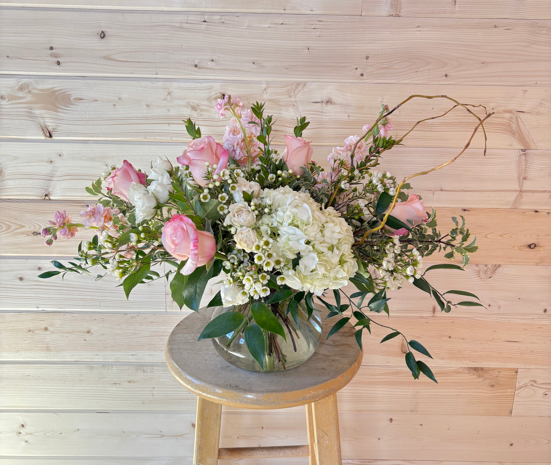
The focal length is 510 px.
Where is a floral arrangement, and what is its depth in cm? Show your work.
Position in the image: (271, 227)
Edges: (56, 214), (473, 240)
Size in pixels = sqrt((473 - 56)^2 + (240 - 214)^2) = 418 px
Actual size: about 66.1 cm
Depth = focal length * actual size / size in pixels = 510 * 66.1 / 418 = 80.6 cm
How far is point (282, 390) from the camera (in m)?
0.868
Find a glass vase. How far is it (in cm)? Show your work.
Position in the image: (273, 343)
Edges: (216, 349), (320, 333)
Size in pixels = sqrt((320 - 216)^2 + (349 - 333)^2) = 105 px
Actual size: about 18.8 cm
Depth = focal length * actual size / size in pixels = 510 * 18.8 / 105 = 91.3 cm
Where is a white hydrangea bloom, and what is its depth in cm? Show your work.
Position in the image: (308, 240)
Edges: (272, 190), (341, 286)
Size in pixels = sqrt((341 - 272)^2 + (286 - 190)^2) = 118 px
Actual size: about 17.6 cm
Depth = focal length * actual size / size in pixels = 510 * 17.6 / 118 = 76.1 cm
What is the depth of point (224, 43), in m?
1.176
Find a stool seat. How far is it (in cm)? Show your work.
Position in the image: (260, 384)
Edges: (167, 363), (354, 374)
Size in pixels = sqrt((354 - 167)^2 + (374 - 363)^2) = 187 px
Actual size: about 33.6 cm
Depth = focal length * actual size / size in pixels = 510 * 33.6 / 187 = 91.6 cm
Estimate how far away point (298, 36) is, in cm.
117.5
